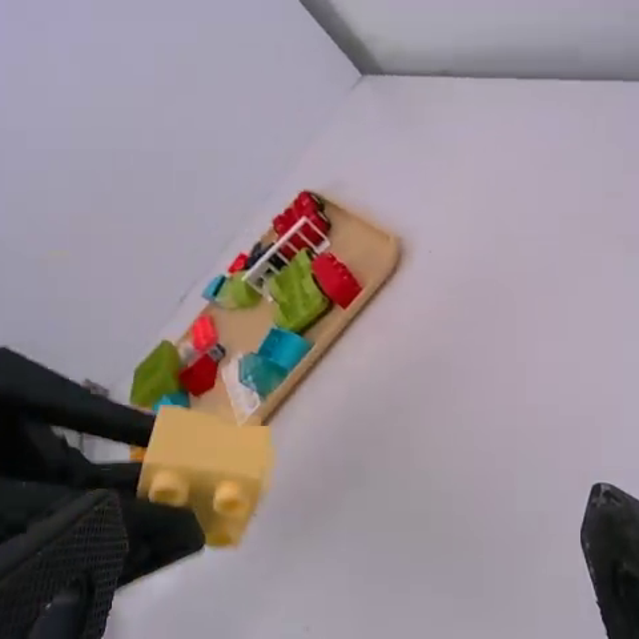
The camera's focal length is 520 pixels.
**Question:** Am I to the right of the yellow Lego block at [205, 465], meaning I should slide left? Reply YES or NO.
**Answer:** YES

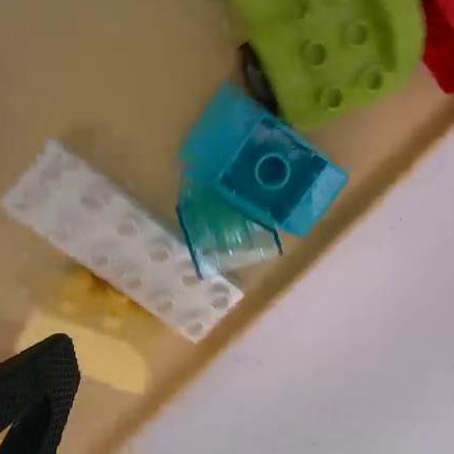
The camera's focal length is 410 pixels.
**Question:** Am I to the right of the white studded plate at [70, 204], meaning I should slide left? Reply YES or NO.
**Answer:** YES

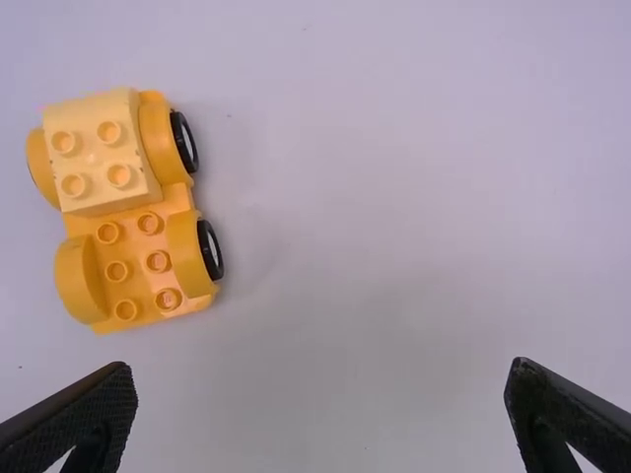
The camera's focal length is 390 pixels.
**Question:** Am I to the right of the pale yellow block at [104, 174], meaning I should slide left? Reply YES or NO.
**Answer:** YES

